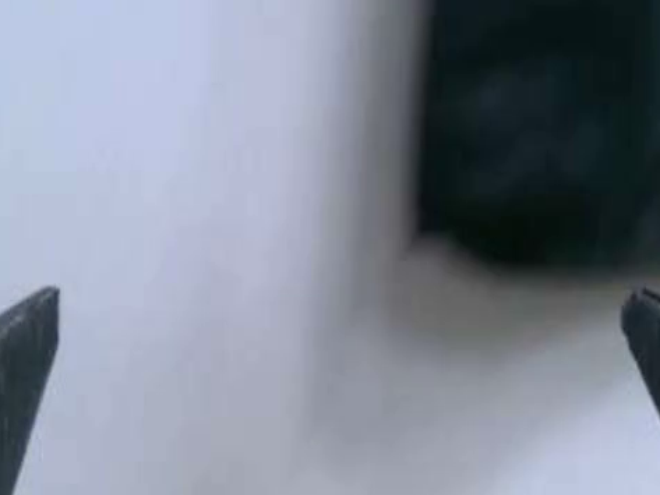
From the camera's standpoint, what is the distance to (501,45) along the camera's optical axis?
0.293 meters

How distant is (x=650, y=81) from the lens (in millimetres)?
298

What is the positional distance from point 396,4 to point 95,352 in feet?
0.659

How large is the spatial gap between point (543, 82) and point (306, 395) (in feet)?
0.557

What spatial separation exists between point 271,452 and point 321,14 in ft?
0.592

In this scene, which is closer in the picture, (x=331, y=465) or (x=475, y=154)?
(x=475, y=154)

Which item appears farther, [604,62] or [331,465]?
[331,465]

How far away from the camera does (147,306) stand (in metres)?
0.346

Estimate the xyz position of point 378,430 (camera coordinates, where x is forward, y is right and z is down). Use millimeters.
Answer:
(384, 26, 78)

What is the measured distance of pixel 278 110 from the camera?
327 mm

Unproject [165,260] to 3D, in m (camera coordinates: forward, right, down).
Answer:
(0.341, -0.084, 0.005)

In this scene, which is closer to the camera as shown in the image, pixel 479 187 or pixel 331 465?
pixel 479 187

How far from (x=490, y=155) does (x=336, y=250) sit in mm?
86

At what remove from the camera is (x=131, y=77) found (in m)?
0.315

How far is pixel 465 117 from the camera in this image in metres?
0.301

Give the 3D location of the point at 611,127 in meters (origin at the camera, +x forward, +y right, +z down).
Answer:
(0.301, 0.119, -0.038)

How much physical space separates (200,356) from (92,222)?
7.7cm

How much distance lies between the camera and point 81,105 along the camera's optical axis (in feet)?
1.037

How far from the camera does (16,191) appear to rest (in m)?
0.324

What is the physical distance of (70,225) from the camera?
33.1 cm
